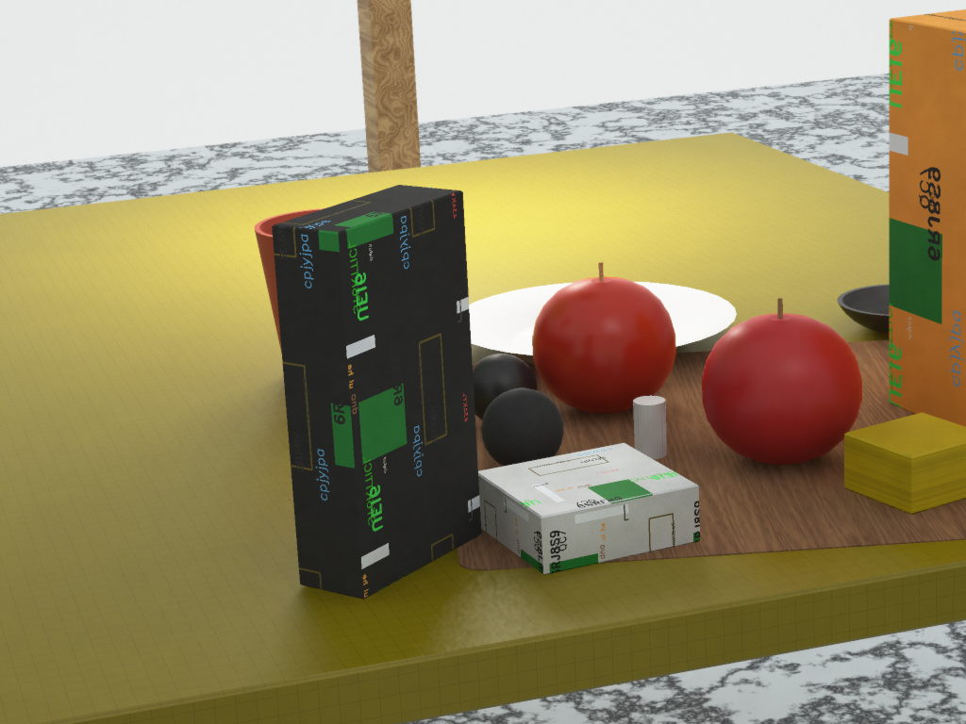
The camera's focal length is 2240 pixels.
> For this image, determine the depth of the spot at pixel (568, 493).
103.8 cm
> How much is the distance from the spot at pixel (694, 111) to the ball seen at (522, 427)?
473.7 cm
> How far into the scene is the box seen at (378, 386), counting from the camera?
99.1 cm
> depth of the cap seen at (650, 426)
116.2 cm
> Along the viewing direction, how far away is the block seen at (907, 462)?
106.3 cm
